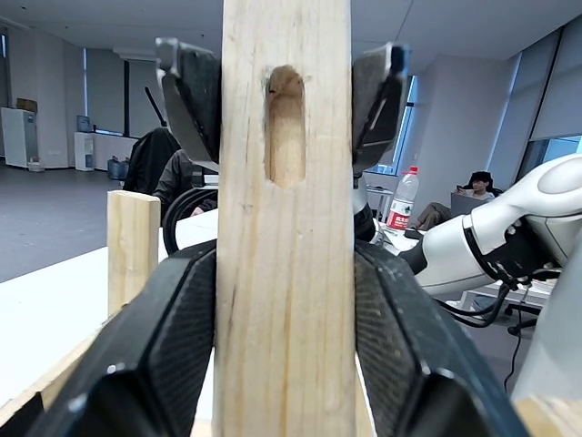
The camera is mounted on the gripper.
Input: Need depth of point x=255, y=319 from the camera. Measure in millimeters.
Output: 75
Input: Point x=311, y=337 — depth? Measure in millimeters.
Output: 75
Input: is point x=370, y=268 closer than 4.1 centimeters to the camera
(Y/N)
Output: N
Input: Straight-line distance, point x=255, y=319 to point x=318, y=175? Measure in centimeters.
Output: 4.4
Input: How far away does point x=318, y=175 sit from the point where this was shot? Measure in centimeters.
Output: 8.0
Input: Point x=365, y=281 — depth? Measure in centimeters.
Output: 7.5
